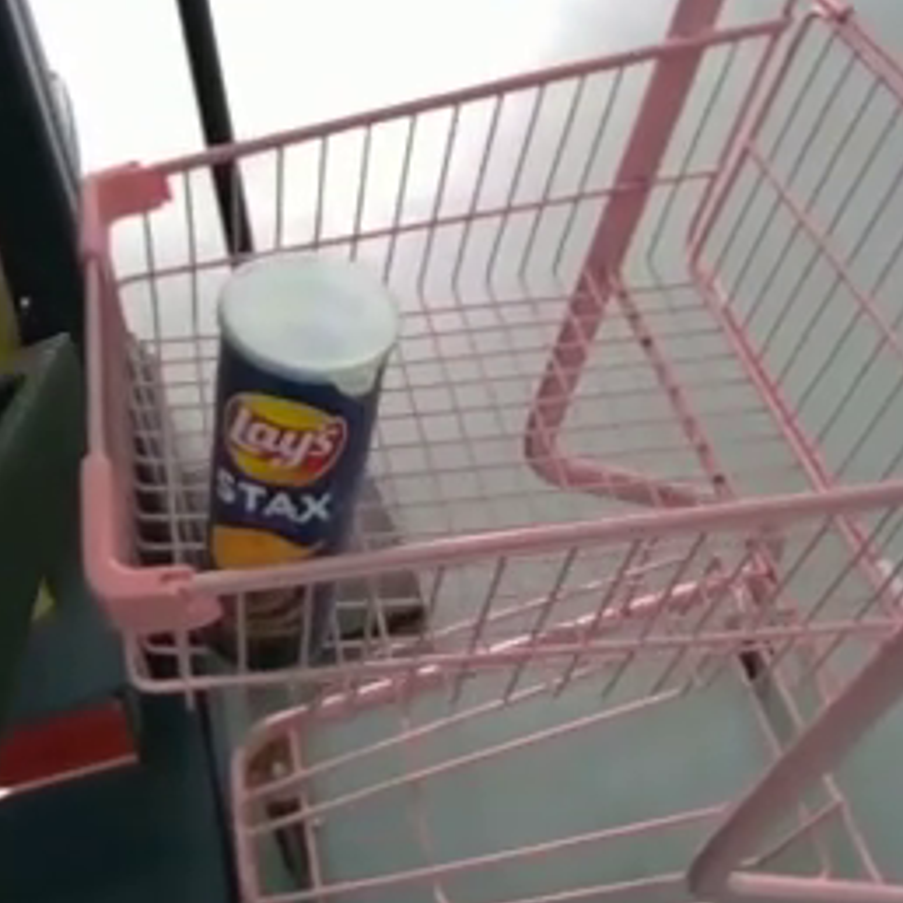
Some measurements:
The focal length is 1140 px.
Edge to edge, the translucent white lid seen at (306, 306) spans 6.9 centimetres.
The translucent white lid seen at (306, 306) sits 43.0 centimetres from the camera.
